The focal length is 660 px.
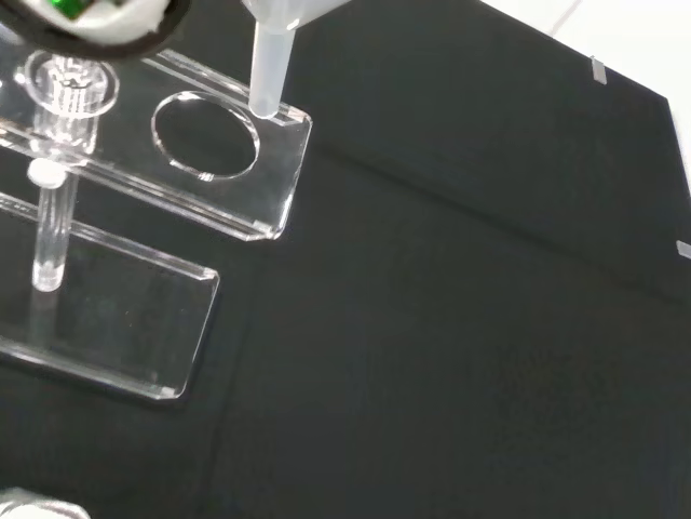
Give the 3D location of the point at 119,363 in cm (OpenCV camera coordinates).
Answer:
(-14.0, 6.3, 40.5)

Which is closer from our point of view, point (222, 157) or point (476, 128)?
point (222, 157)

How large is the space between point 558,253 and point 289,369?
315 mm

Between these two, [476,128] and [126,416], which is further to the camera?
[476,128]

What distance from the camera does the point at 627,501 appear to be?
52.7 centimetres

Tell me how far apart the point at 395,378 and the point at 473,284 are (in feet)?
0.420

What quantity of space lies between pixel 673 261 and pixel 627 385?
0.194 m

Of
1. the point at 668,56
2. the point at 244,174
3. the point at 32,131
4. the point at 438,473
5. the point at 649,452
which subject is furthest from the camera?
the point at 668,56

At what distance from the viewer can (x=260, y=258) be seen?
0.487 metres

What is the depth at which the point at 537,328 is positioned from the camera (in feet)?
1.891

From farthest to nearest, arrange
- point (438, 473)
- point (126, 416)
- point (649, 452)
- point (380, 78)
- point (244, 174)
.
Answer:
point (380, 78) > point (649, 452) > point (438, 473) > point (126, 416) > point (244, 174)

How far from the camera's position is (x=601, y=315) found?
2.041ft

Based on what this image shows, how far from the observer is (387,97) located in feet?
2.102

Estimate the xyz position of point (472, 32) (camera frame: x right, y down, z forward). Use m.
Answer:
(0.142, -0.262, 0.762)

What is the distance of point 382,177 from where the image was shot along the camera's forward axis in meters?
0.584

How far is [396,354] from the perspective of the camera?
498 mm

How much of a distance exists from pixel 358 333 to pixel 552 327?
19.5 centimetres

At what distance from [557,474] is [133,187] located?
1.310 feet

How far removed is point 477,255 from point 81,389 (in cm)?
34.6

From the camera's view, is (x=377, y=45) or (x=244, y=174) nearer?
(x=244, y=174)

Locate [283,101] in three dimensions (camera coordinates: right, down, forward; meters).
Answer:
(-0.057, -0.140, 0.577)

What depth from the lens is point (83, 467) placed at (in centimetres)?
37.0

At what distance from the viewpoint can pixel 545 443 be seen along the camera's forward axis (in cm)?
51.9
